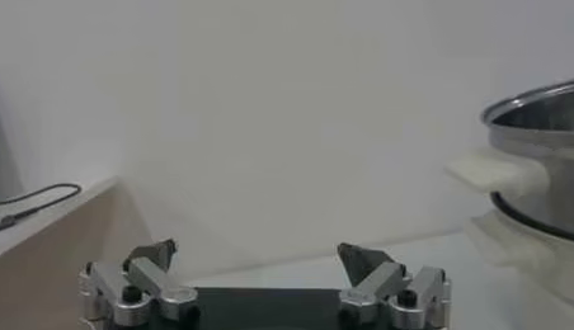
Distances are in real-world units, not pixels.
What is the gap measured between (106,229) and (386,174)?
1.595ft

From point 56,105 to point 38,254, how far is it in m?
0.281

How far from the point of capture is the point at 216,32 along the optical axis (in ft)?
2.112

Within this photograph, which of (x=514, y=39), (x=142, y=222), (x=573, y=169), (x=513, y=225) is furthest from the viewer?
(x=142, y=222)

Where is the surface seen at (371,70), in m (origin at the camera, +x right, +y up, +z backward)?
(0.126, 0.143, -0.643)

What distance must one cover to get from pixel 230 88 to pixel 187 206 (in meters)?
0.211

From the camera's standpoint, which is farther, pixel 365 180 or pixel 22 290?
pixel 22 290

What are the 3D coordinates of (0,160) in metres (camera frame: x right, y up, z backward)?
(-0.518, 0.007, -0.701)

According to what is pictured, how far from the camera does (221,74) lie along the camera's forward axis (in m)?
0.655

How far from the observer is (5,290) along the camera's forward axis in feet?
2.477

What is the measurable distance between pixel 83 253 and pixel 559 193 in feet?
2.334

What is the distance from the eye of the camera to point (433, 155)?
0.662m

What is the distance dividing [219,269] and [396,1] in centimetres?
51.1

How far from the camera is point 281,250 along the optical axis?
70.2 centimetres

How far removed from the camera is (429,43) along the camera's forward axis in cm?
63.1

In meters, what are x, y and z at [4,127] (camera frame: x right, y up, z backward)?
(-0.505, 0.066, -0.690)

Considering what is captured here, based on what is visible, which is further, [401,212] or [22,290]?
[22,290]

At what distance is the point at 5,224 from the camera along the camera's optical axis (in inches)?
17.51

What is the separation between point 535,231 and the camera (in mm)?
323

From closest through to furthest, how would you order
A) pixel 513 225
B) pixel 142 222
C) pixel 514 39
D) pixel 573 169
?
pixel 573 169 < pixel 513 225 < pixel 514 39 < pixel 142 222

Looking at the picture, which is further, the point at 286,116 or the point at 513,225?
the point at 286,116

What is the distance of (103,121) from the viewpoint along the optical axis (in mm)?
678

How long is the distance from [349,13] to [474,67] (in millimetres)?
198
